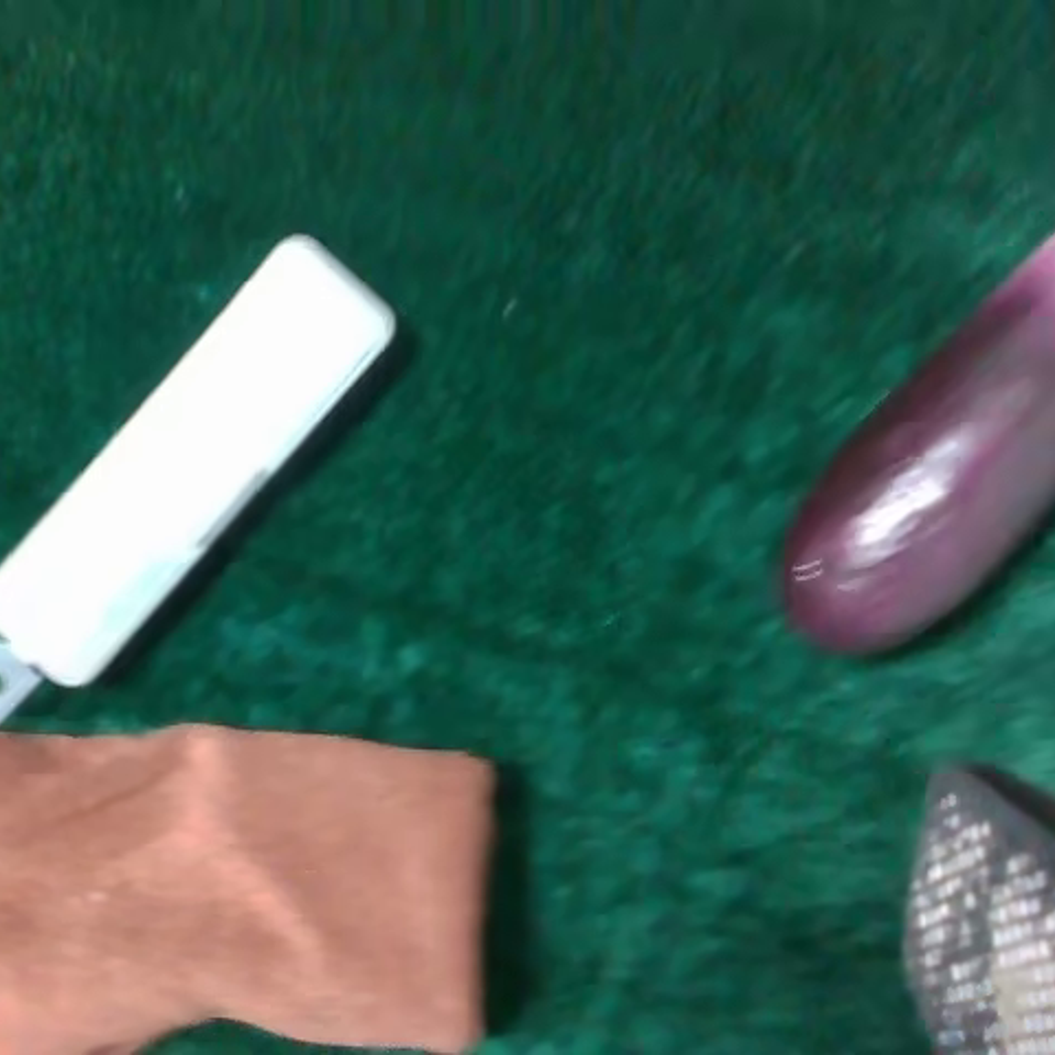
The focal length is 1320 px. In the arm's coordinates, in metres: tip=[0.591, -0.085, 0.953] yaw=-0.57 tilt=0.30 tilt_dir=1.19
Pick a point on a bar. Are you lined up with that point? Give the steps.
Bar: at (187, 464)
Where the gripper would land: (426, 567)
Gap right in the picture ≈ -0.059 m
Gap up in the picture ≈ 0.029 m
Picture right, in the arm's axes = (cos(yaw), sin(yaw)) = (cos(-0.57), sin(-0.57)) = (0.842, -0.540)
Picture up, in the arm's axes = (-sin(yaw), cos(yaw)) = (0.540, 0.842)
Move = gap right * picture right + gap up * picture up = -0.059 * (0.842, -0.540) + 0.029 * (0.540, 0.842) = (-0.034, 0.056) m
Goal = tip + move = (0.591, -0.085) + (-0.034, 0.056) = (0.557, -0.029) m
Distance to move = sqrt((-0.034)^2 + 0.056^2) = 0.066 m
Lined up (within 0.02 m)? 0.066 >= 0.02, so no
